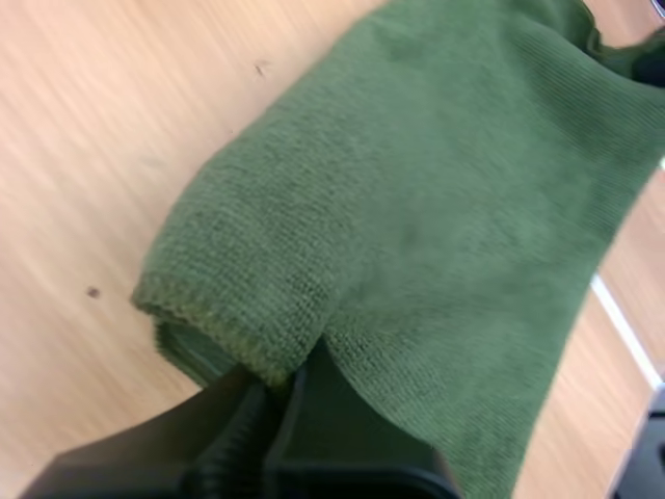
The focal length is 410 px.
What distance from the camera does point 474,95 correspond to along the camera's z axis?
0.201 metres

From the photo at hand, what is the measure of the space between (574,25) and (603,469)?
281 millimetres

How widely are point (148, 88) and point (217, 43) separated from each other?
38mm

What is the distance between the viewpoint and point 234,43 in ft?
0.574

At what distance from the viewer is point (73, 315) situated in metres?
0.131

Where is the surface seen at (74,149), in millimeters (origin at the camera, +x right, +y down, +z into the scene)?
(-92, -34, 138)

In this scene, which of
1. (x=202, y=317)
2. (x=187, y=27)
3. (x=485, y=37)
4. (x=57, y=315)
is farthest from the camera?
(x=485, y=37)

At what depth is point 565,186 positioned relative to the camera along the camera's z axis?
0.712ft

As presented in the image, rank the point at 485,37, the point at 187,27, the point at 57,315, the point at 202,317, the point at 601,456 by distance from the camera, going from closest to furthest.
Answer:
the point at 202,317
the point at 57,315
the point at 187,27
the point at 485,37
the point at 601,456

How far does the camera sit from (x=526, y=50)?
0.219 metres

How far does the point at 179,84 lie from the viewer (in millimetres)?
160

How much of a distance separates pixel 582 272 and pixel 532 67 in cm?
11.5

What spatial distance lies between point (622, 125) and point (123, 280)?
259mm

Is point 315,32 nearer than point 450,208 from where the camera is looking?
No

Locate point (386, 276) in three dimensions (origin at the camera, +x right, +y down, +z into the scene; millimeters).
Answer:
(17, 11, 151)

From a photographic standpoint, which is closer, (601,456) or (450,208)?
(450,208)

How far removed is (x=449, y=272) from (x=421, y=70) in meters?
0.094

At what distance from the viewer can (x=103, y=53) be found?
0.148 meters

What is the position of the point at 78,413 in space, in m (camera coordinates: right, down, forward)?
(-0.083, 0.053, 0.127)

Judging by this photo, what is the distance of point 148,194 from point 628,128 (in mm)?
246

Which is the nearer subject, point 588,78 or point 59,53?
point 59,53

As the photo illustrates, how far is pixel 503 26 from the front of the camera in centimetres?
21.8

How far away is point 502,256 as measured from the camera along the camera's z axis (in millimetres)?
187
